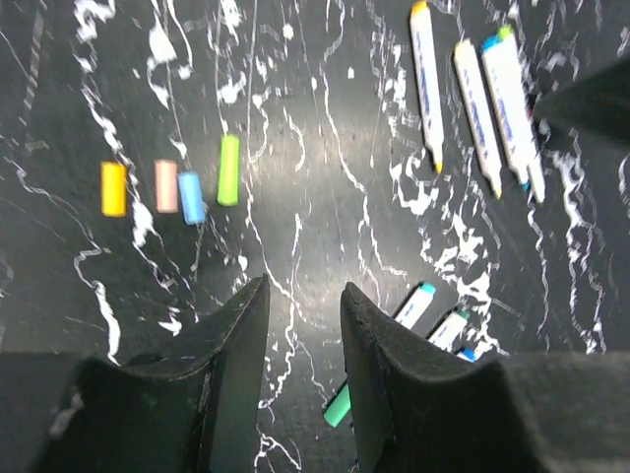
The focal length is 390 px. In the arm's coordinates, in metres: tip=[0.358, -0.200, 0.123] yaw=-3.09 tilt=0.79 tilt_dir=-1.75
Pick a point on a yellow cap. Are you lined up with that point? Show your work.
Yellow cap: pixel (112, 171)
Going straight down, the gripper lands at: (266, 249)
Error right in the image ≈ -0.093 m
Error up in the image ≈ 0.049 m
Image right, in the arm's axes = (cos(yaw), sin(yaw)) = (cos(-3.09), sin(-3.09)) = (-0.999, -0.052)
Image up, in the arm's axes = (-sin(yaw), cos(yaw)) = (0.052, -0.999)
Move = error right × image right + error up × image up = -0.093 × (-0.999, -0.052) + 0.049 × (0.052, -0.999) = (0.095, -0.044) m
New position = tip + move = (0.358, -0.200) + (0.095, -0.044) = (0.453, -0.244) m
Distance to move = √(0.095² + (-0.044)²) = 0.105 m
Lined up (within 0.02 m)? 0.105 ≥ 0.02, so no
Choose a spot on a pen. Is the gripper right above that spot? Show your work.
Pen: pixel (467, 64)
Going straight down, the gripper lands at: (266, 249)
Error right in the image ≈ 0.139 m
Error up in the image ≈ 0.127 m
Image right, in the arm's axes = (cos(yaw), sin(yaw)) = (cos(-3.09), sin(-3.09)) = (-0.999, -0.052)
Image up, in the arm's axes = (-sin(yaw), cos(yaw)) = (0.052, -0.999)
Move = error right × image right + error up × image up = 0.139 × (-0.999, -0.052) + 0.127 × (0.052, -0.999) = (-0.132, -0.134) m
New position = tip + move = (0.358, -0.200) + (-0.132, -0.134) = (0.226, -0.334) m
Distance to move = √((-0.132)² + (-0.134)²) = 0.188 m
Lined up (within 0.02 m)? 0.188 ≥ 0.02, so no
